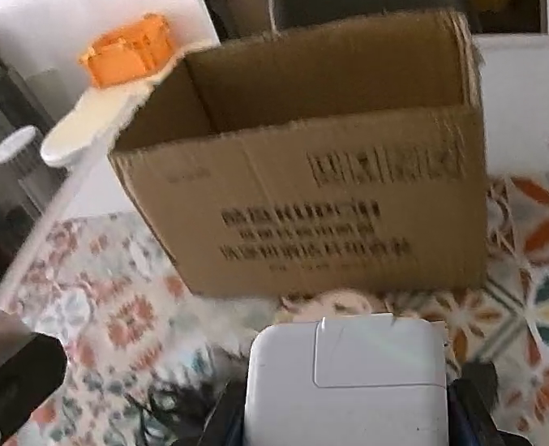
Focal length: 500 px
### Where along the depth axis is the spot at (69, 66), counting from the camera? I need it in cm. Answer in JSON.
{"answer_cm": 188.4}

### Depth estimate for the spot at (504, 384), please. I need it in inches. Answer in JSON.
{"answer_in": 10.8}

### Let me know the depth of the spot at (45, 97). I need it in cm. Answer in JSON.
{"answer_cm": 202.0}

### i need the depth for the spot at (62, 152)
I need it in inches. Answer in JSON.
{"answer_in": 55.1}

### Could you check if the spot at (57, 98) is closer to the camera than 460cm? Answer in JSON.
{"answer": true}

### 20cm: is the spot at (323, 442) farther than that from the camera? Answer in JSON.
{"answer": false}

